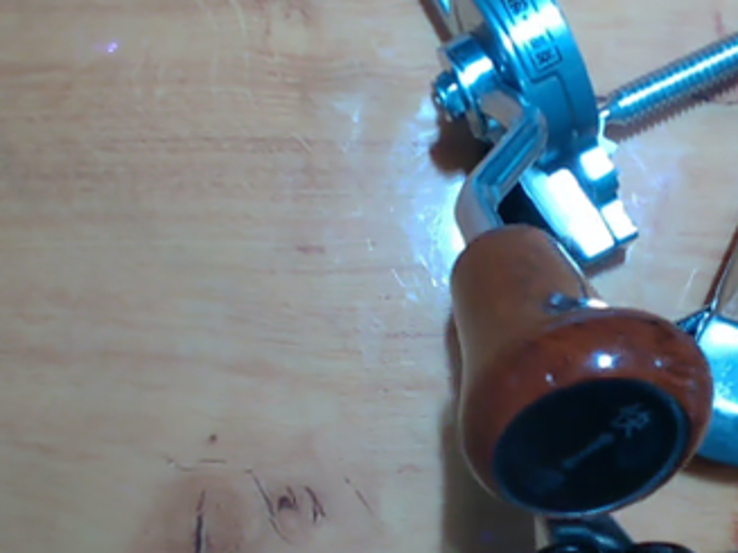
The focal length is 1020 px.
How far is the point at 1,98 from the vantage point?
0.44 metres

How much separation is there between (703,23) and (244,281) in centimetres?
21.7

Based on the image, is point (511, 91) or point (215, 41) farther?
point (215, 41)

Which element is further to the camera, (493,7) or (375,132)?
(375,132)

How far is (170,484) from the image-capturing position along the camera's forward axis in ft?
1.36

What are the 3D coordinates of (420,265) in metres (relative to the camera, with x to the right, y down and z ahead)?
(0.021, -0.005, 0.417)

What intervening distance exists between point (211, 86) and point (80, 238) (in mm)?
84

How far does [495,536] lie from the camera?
15.79 inches

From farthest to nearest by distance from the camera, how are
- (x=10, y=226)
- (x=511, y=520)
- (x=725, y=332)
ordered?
(x=10, y=226), (x=511, y=520), (x=725, y=332)

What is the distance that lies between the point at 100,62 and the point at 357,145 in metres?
0.12

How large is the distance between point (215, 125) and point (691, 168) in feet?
0.65

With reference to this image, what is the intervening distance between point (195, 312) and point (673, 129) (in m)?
0.21

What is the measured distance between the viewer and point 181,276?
16.75 inches

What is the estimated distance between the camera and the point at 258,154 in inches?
16.90

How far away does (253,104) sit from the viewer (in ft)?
1.42

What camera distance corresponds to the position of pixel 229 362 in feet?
1.38

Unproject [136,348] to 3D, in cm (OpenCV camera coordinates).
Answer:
(-9.6, 3.0, 42.3)

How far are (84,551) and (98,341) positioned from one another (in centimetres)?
8.5

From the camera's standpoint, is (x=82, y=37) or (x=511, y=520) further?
(x=82, y=37)

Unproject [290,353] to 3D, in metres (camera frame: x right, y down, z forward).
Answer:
(-0.032, 0.031, 0.417)

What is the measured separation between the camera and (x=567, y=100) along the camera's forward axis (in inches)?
13.47

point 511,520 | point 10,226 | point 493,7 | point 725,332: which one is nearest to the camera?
point 493,7

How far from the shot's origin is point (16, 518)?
1.372ft
